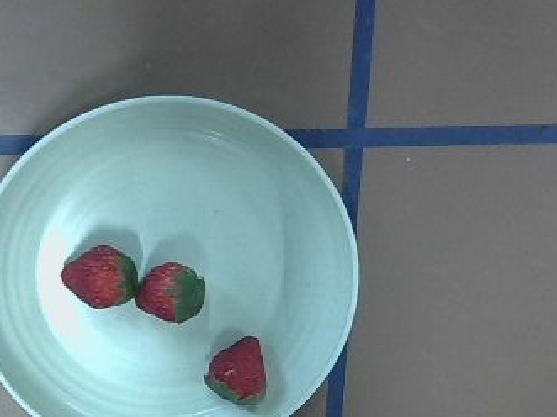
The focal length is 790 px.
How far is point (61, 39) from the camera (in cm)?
37.5
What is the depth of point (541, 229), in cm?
43.0
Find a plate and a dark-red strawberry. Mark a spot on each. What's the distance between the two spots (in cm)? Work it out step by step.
Plate: pixel (197, 184), depth ≈ 40.1 cm
Dark-red strawberry: pixel (101, 276), depth ≈ 38.3 cm
Gap in the image plane ≈ 6.7 cm
Depth gap = 40.1 − 38.3 = 1.8 cm
Total distance = √(gap in the image plane² + depth gap²) = √(6.7² + 1.8²) = 6.9 cm
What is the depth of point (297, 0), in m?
0.378
